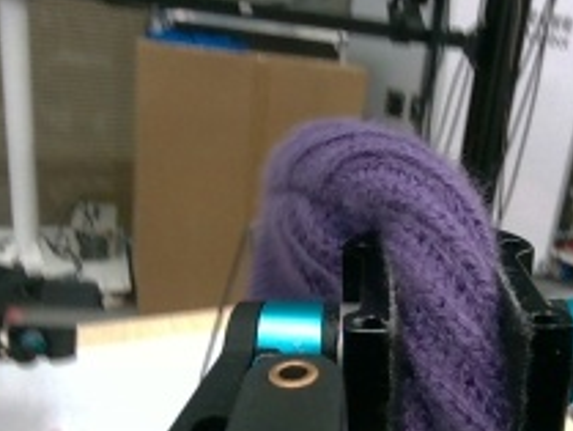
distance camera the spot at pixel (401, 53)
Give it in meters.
2.265 m or so.
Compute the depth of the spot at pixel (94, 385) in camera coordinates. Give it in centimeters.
It's roughly 53.6 cm from the lens.
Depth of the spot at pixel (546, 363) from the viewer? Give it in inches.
Its depth is about 2.9 in.
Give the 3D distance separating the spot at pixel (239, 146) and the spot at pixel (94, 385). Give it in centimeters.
I get 145.4 cm.
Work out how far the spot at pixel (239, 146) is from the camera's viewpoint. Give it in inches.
It's roughly 76.5 in from the lens.
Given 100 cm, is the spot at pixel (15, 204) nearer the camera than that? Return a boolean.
false
